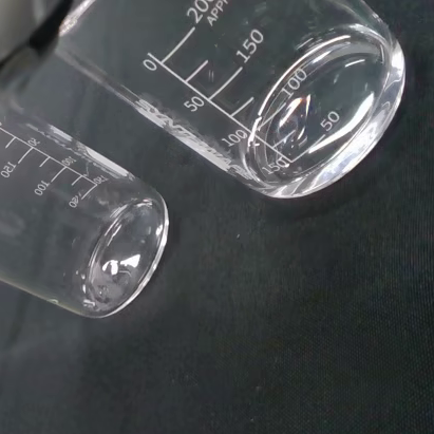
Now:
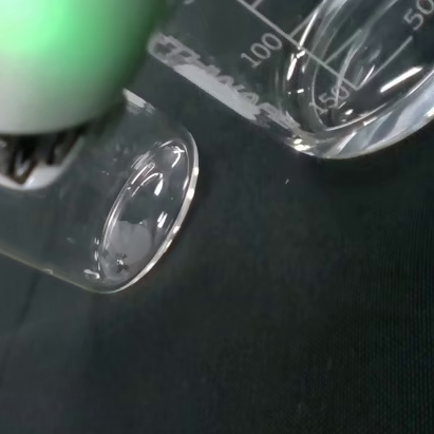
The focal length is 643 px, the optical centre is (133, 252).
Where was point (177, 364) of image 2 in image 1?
[165, 367]
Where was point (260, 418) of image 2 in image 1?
[230, 398]
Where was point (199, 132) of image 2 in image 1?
[165, 193]
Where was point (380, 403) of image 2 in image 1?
[307, 381]
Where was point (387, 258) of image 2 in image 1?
[307, 290]
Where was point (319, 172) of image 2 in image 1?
[261, 231]
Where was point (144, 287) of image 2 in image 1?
[130, 312]
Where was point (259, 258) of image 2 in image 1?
[221, 289]
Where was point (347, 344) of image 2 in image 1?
[286, 346]
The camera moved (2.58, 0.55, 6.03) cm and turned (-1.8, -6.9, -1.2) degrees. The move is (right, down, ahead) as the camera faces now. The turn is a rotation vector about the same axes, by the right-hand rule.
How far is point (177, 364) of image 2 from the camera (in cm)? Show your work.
Match in image 1: (165, 367)
Lens distortion: small
With the camera's turn undone = (165, 367) rotated by (1.8, 6.9, 1.2) degrees = (241, 349)
Parallax in x = 241 − 177 = 64 px
Pixels from centre = 241 − 133 = 108 px
Depth = (focal length × move right − pixels from centre × move ahead) ÷ parallax = (643 × 2.58 − 108 × 6.03) ÷ 64 = (1658.94 − 651.24) ÷ 64 = 1007.7 ÷ 64 = 15.7 cm
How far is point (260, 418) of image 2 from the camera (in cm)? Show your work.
Match in image 1: (230, 398)
Lens distortion: small
With the camera's turn undone = (230, 398) rotated by (1.8, 6.9, 1.2) degrees = (307, 383)
Parallax in x = 307 − 260 = 47 px
Pixels from centre = 307 − 133 = 174 px
Depth = (focal length × move right − pixels from centre × move ahead) ÷ parallax = (643 × 2.58 − 174 × 6.03) ÷ 47 = (1658.94 − 1049.22) ÷ 47 = 609.72 ÷ 47 = 13.0 cm
